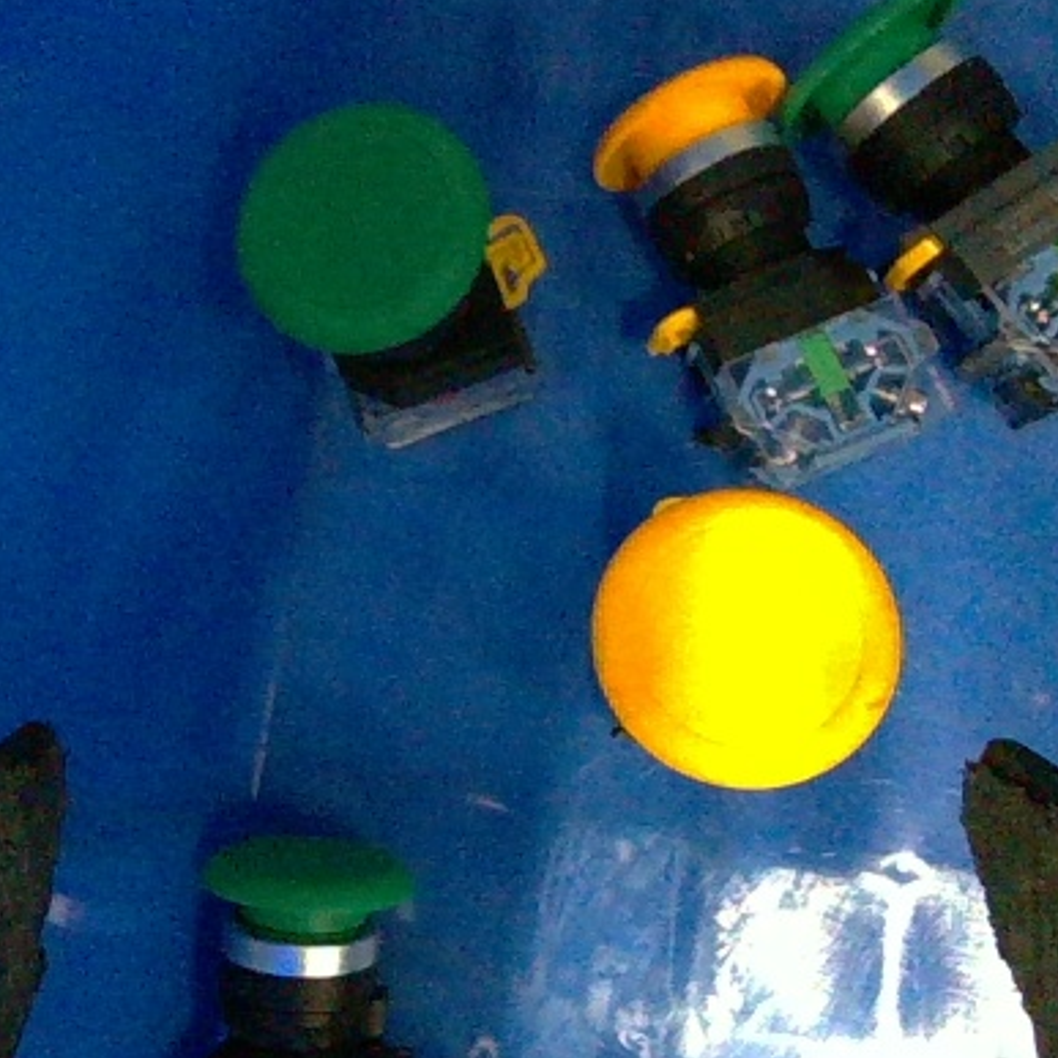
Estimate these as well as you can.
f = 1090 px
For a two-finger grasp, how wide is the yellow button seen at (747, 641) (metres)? 0.039
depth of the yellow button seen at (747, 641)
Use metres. 0.139
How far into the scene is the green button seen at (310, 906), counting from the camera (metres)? 0.182
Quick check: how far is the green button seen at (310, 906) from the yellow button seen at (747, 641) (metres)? 0.088
